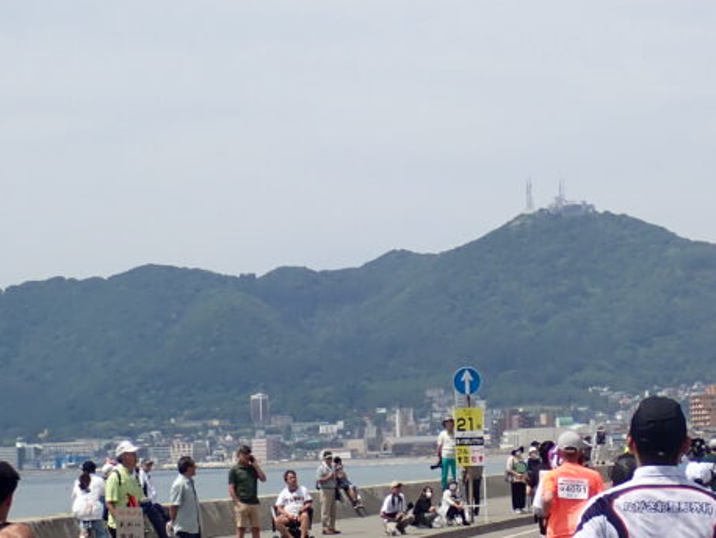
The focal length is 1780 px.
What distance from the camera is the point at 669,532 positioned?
6124mm

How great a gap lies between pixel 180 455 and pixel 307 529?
940 centimetres

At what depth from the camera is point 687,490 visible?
619 cm

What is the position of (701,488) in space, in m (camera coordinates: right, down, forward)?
(1.19, 0.76, 6.24)

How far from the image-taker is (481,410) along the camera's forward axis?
127 feet

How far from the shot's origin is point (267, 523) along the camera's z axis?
129ft

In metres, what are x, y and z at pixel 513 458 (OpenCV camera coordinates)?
(4.62, 5.65, 53.33)

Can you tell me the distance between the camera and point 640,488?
617 centimetres

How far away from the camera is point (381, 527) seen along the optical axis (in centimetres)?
4020

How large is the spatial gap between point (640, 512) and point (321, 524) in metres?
34.3

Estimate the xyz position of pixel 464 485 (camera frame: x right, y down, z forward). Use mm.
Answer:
(2552, 5183, 42860)

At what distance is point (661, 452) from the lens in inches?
245

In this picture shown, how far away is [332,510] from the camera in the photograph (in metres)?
37.7

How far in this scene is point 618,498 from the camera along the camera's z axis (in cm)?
618

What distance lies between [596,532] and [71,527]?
1010 inches
